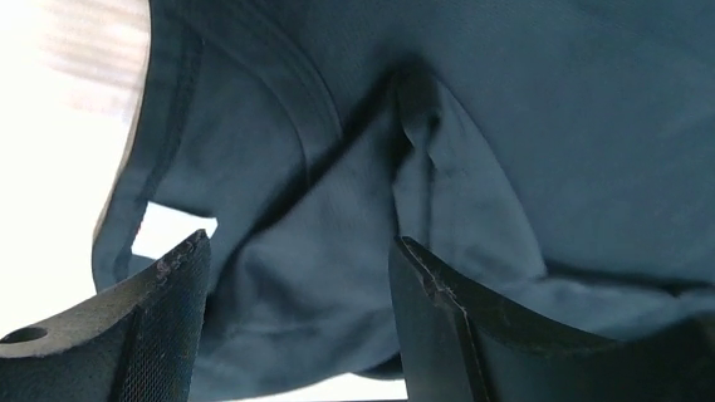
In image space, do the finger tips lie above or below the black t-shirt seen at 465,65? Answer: The finger tips appear below the black t-shirt seen at 465,65 in the picture.
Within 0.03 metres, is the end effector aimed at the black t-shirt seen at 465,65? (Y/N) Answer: N
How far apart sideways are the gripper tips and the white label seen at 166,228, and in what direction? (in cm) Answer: It's 5.0 centimetres left.
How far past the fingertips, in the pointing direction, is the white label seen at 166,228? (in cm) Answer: 2.0 centimetres from the fingertips.
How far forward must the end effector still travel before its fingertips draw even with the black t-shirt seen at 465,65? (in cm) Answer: Around 4.4 centimetres forward.
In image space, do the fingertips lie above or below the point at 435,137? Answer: In the photo, the fingertips are below the point at 435,137.
